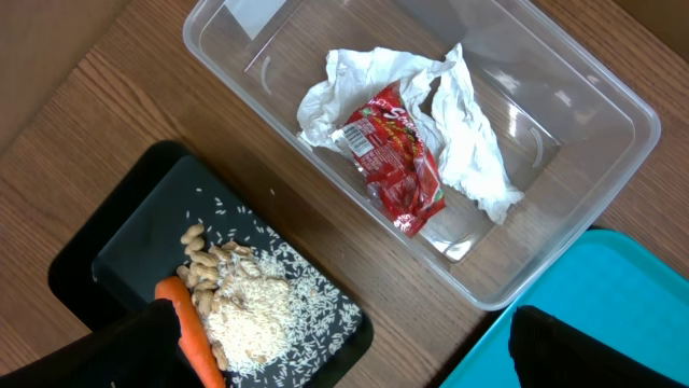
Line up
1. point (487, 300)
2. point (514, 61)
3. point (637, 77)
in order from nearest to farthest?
point (487, 300), point (514, 61), point (637, 77)

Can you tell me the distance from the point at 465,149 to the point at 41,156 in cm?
43.2

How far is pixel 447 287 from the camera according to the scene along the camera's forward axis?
344 mm

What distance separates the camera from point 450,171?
0.316 m

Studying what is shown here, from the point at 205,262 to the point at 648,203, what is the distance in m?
0.435

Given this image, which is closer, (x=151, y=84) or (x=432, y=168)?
(x=432, y=168)

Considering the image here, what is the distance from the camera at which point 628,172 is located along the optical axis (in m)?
0.237

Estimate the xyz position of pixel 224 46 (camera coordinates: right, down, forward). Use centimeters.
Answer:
(-10.6, -12.9, 30.4)

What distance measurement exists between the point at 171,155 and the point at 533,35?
0.332m

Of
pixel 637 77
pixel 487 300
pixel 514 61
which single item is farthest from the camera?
pixel 637 77

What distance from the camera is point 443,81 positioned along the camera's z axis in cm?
32.2

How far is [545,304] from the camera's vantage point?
1.103 feet

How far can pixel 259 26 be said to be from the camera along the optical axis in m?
0.326

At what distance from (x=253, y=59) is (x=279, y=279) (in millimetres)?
219

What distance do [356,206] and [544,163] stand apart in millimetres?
187

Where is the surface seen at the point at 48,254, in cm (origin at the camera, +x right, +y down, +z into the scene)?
(-31.3, 6.3, 36.5)

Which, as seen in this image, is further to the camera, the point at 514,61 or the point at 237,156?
the point at 237,156

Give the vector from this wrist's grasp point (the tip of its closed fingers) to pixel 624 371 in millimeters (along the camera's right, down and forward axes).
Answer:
(50, -3, -35)

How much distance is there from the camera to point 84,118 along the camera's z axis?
14.27 inches

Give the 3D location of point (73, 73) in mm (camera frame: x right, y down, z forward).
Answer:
(-286, -127, 363)

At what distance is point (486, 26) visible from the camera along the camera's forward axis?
28.8cm

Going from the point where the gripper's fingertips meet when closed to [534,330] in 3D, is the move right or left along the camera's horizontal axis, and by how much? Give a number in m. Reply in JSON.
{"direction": "right", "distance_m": 0.047}

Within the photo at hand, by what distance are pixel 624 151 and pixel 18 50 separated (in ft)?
1.666

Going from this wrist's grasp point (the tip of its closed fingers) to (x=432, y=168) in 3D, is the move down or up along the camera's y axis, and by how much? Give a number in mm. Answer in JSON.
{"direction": "up", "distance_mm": 57}

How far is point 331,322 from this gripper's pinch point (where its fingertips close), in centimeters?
26.9

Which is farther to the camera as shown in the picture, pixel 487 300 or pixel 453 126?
pixel 453 126

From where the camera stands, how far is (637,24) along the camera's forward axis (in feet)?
1.099
